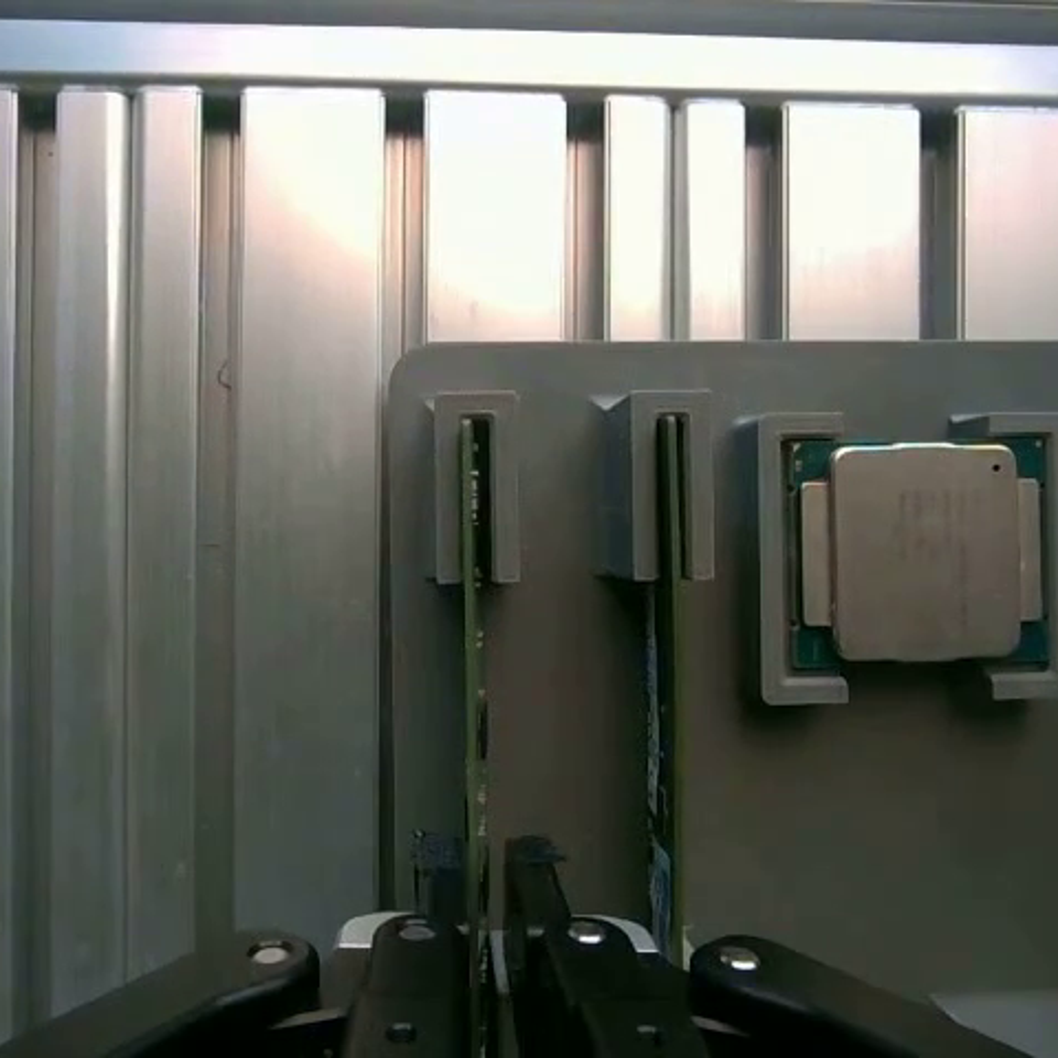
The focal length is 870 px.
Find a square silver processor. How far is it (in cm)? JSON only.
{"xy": [924, 516], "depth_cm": 17.0}
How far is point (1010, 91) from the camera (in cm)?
19.4
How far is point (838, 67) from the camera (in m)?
0.192
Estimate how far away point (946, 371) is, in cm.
18.6
